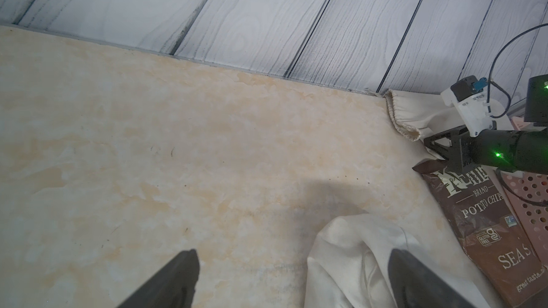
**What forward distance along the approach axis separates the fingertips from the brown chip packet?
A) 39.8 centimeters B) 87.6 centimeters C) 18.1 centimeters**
C

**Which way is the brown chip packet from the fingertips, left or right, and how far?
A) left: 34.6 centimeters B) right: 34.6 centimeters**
B

